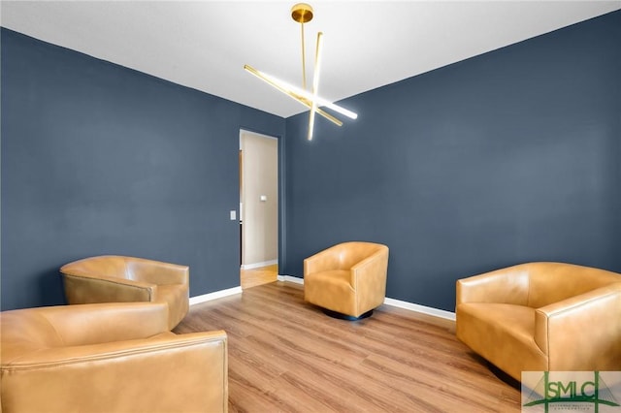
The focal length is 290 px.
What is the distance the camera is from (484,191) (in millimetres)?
3027

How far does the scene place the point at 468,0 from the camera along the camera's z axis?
222 cm

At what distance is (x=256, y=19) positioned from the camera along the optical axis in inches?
95.8

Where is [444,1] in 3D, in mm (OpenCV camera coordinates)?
(1027, -1568, 2225)

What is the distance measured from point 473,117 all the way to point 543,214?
1.17 m

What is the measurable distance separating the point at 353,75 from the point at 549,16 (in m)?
1.81

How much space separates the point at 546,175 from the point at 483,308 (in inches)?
56.2

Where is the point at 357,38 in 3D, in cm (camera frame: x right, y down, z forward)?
(44, -156, 270)

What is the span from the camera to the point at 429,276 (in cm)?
341

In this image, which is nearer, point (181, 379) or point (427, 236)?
point (181, 379)

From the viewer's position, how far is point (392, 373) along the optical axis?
7.09 ft

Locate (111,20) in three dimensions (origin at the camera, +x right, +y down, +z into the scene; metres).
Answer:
(-1.68, -1.56, 2.45)

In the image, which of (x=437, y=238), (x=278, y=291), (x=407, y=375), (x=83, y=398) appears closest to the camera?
(x=83, y=398)

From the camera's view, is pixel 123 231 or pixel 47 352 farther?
pixel 123 231

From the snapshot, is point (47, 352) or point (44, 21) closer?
point (47, 352)

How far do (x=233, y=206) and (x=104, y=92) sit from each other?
2003 millimetres

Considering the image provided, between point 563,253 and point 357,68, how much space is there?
107 inches

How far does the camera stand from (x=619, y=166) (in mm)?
2357

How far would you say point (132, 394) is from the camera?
1114 millimetres

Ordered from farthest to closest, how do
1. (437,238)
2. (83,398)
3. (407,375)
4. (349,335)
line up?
(437,238), (349,335), (407,375), (83,398)

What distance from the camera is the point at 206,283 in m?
3.96

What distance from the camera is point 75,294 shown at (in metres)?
2.33

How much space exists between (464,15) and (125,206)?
12.4 ft
